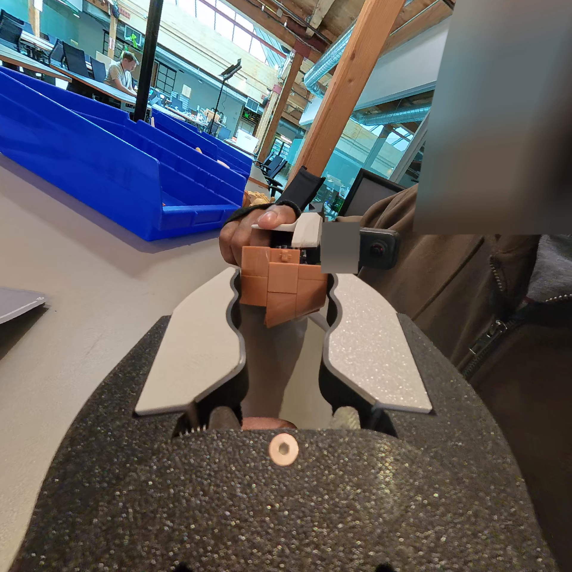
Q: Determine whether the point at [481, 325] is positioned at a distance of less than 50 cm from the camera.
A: yes
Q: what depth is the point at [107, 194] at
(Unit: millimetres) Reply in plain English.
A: The point at [107, 194] has a depth from the camera of 299 mm.
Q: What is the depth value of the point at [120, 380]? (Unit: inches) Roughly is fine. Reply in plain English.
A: Measured from the camera, the point at [120, 380] is 3 in away.
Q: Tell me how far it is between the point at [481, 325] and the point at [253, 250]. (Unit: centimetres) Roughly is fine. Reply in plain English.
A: distance from the point at [481, 325] to the point at [253, 250] is roughly 22 cm
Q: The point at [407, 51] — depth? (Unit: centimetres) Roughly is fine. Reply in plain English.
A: From the viewpoint of this photo, the point at [407, 51] is 339 cm away.
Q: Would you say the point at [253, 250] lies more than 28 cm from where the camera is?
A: no
